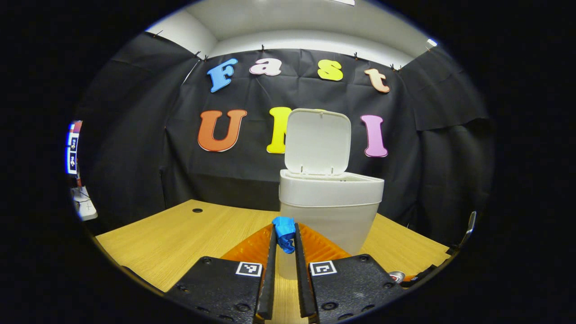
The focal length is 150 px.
Question: So how far away from us is the spot at (x=253, y=147) in this picture in mm?
Answer: 789 mm.

Question: Camera distance of the spot at (x=180, y=151) in mm?
Answer: 689 mm.

Question: So how far away from us is the crumpled paper at (x=285, y=230) in this picture in mm?
Answer: 130 mm.

